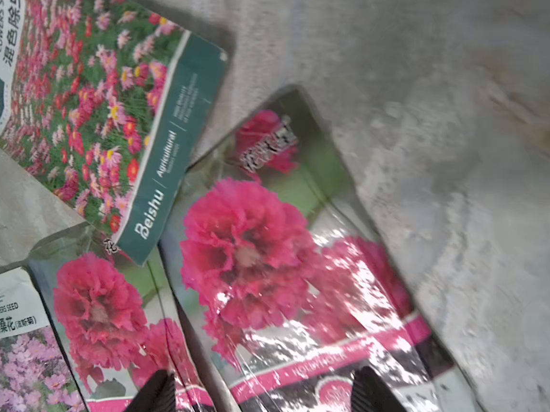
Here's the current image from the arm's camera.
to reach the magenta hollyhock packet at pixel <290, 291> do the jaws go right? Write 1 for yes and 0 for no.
1
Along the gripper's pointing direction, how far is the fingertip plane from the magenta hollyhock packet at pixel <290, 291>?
2.3 inches
